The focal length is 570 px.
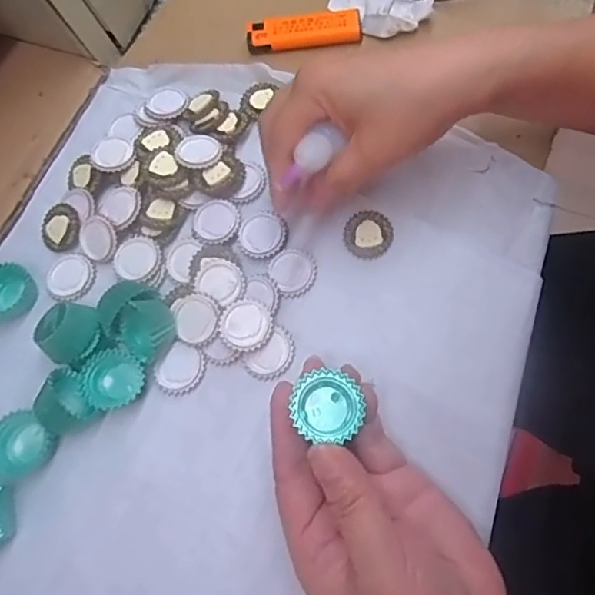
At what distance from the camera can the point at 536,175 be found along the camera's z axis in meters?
0.33

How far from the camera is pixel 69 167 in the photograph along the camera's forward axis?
381 mm

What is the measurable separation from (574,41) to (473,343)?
16.9 centimetres

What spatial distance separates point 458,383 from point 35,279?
0.836 ft

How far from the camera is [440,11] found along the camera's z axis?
372 mm

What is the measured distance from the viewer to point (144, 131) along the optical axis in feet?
1.22

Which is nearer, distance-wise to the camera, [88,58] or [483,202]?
[483,202]

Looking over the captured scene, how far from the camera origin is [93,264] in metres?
0.36

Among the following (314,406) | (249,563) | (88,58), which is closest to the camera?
(314,406)

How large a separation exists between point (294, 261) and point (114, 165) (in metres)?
0.13

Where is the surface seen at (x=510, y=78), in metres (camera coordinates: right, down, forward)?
(0.101, -0.104, 0.252)

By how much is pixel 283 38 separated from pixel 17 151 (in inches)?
7.55

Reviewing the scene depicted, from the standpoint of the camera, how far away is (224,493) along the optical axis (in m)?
0.33

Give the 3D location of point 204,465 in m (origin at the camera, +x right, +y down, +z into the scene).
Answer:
(-0.047, 0.084, 0.330)

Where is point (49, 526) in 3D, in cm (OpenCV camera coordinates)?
(-12.3, 11.0, 33.3)

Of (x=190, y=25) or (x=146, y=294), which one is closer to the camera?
(x=146, y=294)

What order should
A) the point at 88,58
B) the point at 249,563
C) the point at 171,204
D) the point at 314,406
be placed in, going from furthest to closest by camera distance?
the point at 88,58 > the point at 171,204 > the point at 249,563 > the point at 314,406

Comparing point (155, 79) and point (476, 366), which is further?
point (155, 79)

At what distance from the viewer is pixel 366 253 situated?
1.102ft

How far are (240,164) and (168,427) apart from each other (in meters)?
0.15

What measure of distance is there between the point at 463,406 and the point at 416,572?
0.09 meters

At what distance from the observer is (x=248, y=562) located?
1.029ft

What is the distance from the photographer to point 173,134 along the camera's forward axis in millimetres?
368
